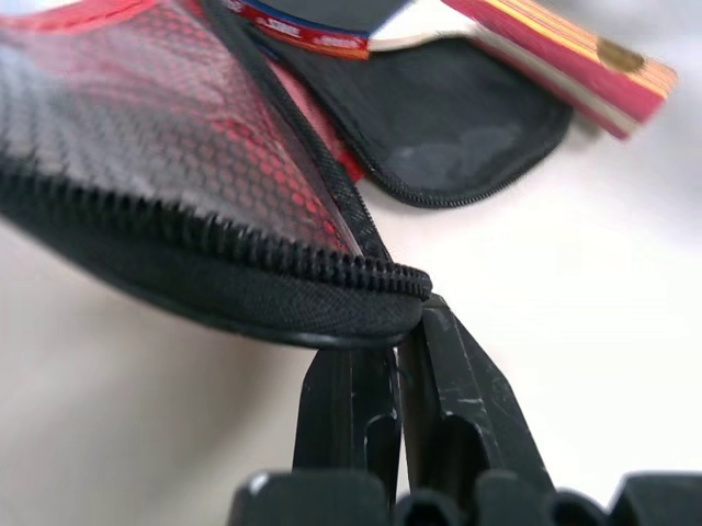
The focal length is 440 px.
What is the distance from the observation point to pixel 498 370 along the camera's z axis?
0.229ft

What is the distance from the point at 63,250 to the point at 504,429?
71mm

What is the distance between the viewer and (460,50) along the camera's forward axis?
0.648 feet

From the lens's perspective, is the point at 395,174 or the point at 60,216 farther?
the point at 395,174

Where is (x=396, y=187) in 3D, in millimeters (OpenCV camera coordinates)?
(18, -30, 168)

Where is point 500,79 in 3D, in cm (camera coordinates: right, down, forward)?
(6.8, -8.4, 19.5)

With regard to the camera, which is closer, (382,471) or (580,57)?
(382,471)

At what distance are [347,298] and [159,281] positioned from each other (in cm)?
2.9

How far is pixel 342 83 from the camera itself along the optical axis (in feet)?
0.588

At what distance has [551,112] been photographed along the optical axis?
18.8 cm

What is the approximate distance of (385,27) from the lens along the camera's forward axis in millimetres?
185

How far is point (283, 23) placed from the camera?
18.0 cm

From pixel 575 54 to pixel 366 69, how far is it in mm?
86

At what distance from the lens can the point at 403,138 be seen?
177 millimetres

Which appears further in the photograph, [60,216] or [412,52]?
[412,52]

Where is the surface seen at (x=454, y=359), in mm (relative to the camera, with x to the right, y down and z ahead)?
(17, 15, 70)

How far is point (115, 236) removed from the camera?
63 millimetres

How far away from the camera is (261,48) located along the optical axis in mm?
175
